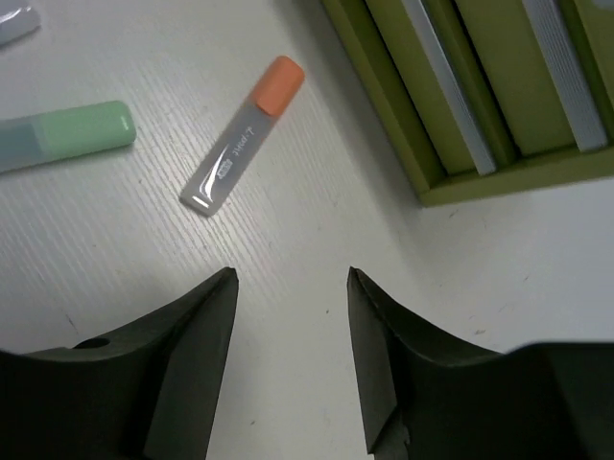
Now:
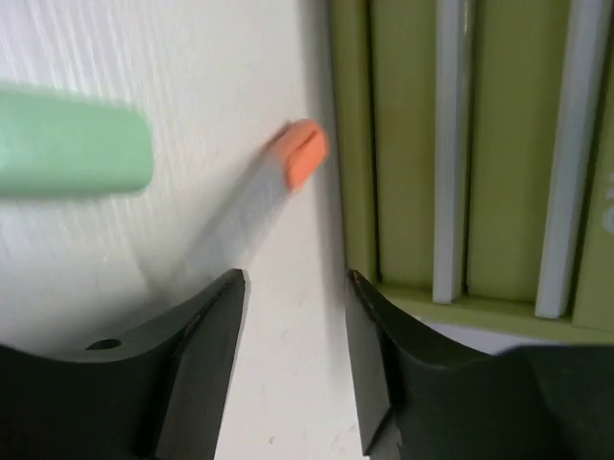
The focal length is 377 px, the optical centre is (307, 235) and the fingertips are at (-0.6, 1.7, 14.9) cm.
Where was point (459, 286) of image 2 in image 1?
[505, 152]
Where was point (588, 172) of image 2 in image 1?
out of view
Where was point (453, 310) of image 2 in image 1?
[504, 175]
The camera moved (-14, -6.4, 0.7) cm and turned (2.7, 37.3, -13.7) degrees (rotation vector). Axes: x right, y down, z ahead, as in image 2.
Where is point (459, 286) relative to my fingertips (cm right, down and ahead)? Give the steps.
Match in image 1: (505, 152)
Lens distortion: small
With the camera's turn undone = (505, 152) rotated by (-2.7, -37.3, 13.7) degrees = (255, 195)
Shift in x = 255 - 459 = -204 px
Pixels from centre = 255 - 307 = -52 px
Depth = (focal length * move right - pixels from centre * move ahead) / shift = (377 * (-14) - (-52) * 0.7) / (-204) = (-5278 - (-36.4)) / (-204) = -5241.6 / (-204) = 25.7 cm
Right of the camera = (x - centre x) * depth / focal length = (459 - 307) * 25.7 / 377 = 10.4 cm
Down from the camera = (y - centre y) * depth / focal length = (286 - 235) * 25.7 / 377 = 3.5 cm
Offset = (right, down, depth) - fingertips = (10.4, 3.5, 25.7) - (-0.6, 1.7, 14.9) = (11.0, 1.8, 10.8) cm
Between the fingers? no
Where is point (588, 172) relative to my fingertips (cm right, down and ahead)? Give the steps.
Match in image 1: out of view, so can't triangulate
Estimated depth ~ 19.7 cm
Right of the camera ~ 14.9 cm
Down from the camera ~ -3.4 cm
Offset = (right, down, depth) - fingertips = (14.9, -3.4, 19.7) - (-0.6, 1.7, 14.9) = (15.5, -5.1, 4.8) cm
Between the fingers? no
